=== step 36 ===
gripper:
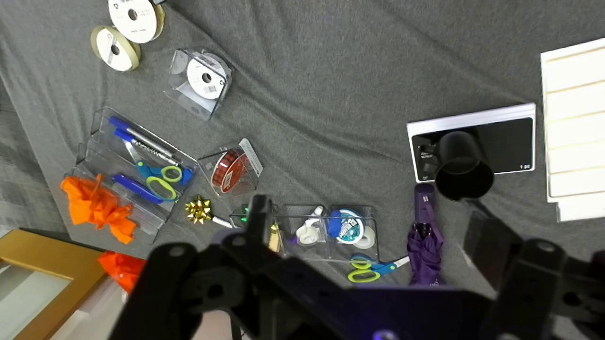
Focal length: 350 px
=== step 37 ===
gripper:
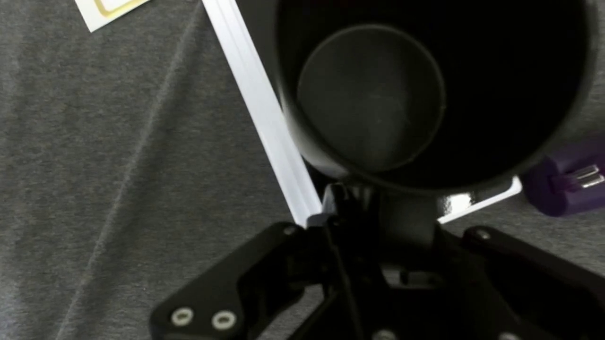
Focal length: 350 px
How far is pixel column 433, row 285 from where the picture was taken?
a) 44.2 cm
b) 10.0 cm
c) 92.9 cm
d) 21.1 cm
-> b) 10.0 cm
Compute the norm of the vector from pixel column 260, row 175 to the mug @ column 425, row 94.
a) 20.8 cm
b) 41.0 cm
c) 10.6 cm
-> c) 10.6 cm
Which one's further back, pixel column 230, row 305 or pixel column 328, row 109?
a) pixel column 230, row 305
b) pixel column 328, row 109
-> b) pixel column 328, row 109
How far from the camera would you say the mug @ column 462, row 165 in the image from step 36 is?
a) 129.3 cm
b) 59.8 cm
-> b) 59.8 cm
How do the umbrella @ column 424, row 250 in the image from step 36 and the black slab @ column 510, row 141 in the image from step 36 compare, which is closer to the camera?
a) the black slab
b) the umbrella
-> a) the black slab
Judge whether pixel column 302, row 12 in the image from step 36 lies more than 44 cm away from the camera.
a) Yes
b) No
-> a) Yes
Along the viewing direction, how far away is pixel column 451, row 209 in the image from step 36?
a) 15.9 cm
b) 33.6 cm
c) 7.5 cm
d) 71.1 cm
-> d) 71.1 cm
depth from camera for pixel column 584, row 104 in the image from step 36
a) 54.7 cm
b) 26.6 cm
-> a) 54.7 cm
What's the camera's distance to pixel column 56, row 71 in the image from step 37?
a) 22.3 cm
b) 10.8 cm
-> a) 22.3 cm
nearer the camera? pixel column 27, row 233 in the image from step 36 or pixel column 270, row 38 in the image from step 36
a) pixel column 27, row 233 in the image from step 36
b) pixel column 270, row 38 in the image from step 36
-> b) pixel column 270, row 38 in the image from step 36
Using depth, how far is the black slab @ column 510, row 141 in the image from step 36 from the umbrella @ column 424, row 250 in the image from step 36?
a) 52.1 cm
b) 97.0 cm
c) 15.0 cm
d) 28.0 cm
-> d) 28.0 cm
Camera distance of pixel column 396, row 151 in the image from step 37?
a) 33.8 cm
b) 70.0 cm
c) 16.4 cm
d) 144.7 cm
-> c) 16.4 cm
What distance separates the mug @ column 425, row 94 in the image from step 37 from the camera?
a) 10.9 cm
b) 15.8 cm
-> b) 15.8 cm
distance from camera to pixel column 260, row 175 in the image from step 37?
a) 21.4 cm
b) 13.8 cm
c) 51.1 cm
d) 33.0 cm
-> a) 21.4 cm
